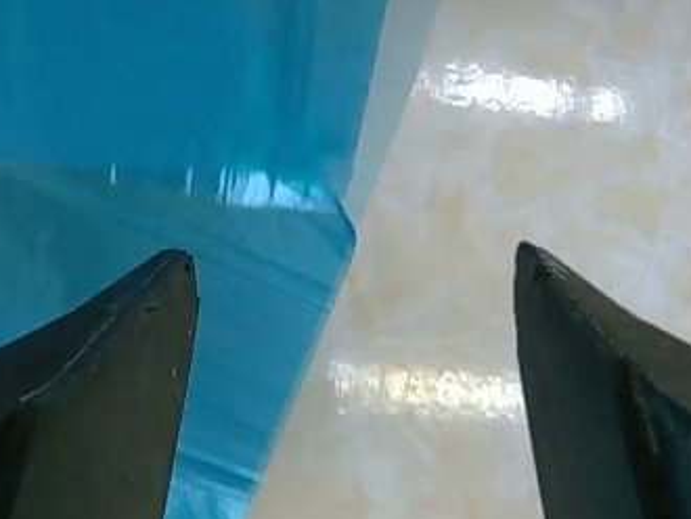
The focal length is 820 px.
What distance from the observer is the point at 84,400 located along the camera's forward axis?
0.09 m

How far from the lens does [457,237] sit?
0.990 ft

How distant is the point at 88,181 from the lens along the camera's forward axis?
0.913 ft

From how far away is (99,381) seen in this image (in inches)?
3.83

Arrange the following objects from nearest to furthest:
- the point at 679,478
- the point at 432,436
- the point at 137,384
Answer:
1. the point at 679,478
2. the point at 137,384
3. the point at 432,436

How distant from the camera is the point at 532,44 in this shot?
310 millimetres

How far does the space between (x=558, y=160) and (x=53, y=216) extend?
0.605 ft

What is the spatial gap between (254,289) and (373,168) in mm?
61

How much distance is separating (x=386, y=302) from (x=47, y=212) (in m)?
0.12

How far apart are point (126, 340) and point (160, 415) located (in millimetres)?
23

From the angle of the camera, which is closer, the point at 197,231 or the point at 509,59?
the point at 197,231

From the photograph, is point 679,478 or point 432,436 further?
point 432,436

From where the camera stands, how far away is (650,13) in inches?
12.55

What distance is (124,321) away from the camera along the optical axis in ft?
0.36

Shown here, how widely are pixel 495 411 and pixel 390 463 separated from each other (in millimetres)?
42

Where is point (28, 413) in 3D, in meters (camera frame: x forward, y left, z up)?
(0.079, 0.030, -0.014)

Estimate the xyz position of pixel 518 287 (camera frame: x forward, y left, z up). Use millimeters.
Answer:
(147, -31, -5)

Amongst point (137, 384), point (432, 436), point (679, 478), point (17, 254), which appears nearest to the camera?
point (679, 478)

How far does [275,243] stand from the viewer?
289mm

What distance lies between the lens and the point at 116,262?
0.922 ft

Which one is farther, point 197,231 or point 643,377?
point 197,231

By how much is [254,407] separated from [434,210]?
0.310ft

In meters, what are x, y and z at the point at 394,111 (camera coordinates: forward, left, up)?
(0.300, -0.018, 0.055)
